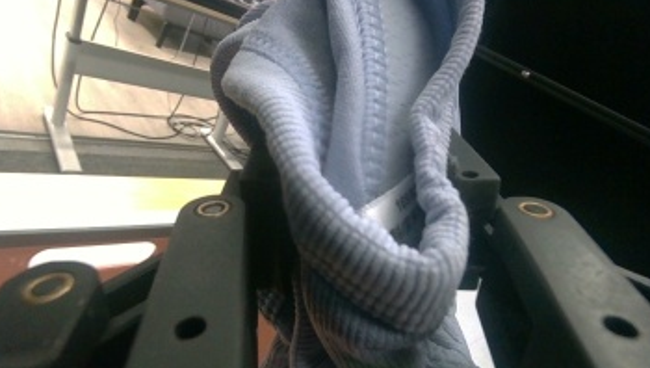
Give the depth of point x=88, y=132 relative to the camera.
roughly 1833 millimeters

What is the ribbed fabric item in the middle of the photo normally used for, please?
It looks like a piece of clothing, which is normally used for wearing on the body.

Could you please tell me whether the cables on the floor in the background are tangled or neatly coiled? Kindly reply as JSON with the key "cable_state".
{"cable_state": "tangled"}

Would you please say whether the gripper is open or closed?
Partly open, around some fabric

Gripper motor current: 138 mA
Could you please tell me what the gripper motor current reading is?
The gripper motor current reading is 138 mA.

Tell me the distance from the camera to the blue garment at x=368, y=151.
roughly 87 millimeters

